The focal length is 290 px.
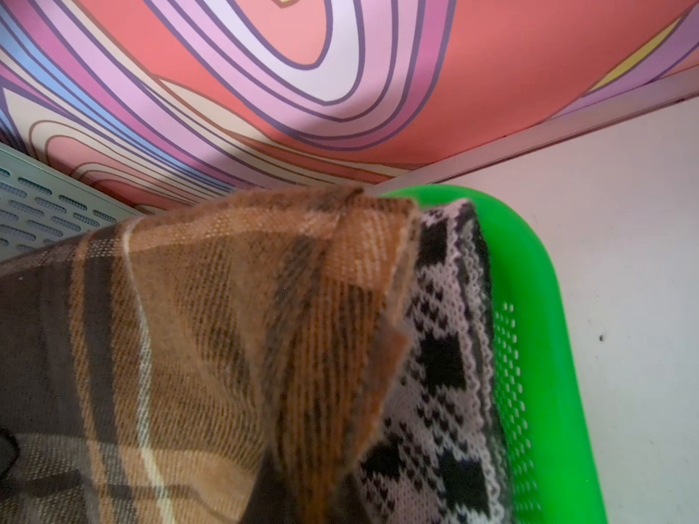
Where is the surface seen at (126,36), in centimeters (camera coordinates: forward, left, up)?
(19.5, 16.3, 15.5)

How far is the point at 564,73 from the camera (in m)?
0.258

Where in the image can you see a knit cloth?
[441, 363]

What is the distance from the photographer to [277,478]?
0.065 m

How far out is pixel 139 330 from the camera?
12.3cm

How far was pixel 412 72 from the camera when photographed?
243mm

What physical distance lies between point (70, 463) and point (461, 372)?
0.672 ft

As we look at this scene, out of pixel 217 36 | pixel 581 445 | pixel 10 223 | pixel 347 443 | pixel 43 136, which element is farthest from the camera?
pixel 43 136

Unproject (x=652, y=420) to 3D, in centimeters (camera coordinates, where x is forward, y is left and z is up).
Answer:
(19.5, -17.3, -8.6)

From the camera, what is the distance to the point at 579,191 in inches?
9.68

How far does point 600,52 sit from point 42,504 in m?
0.461

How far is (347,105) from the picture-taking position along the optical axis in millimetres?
263

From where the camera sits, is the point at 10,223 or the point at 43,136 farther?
the point at 43,136

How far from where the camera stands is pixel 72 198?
283mm

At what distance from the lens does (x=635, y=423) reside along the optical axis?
197 mm

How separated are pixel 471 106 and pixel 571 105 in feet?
0.281

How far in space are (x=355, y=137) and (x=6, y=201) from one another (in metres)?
0.335

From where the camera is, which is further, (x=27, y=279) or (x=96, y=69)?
(x=96, y=69)
